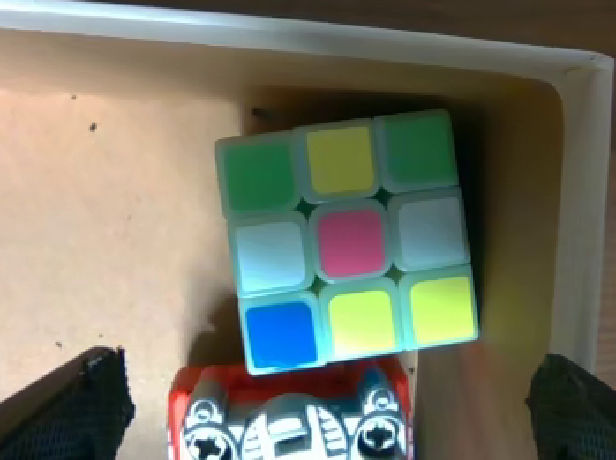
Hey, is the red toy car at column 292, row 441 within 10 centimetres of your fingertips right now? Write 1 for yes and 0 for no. 1
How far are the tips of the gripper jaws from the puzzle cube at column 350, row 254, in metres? 0.044 metres.
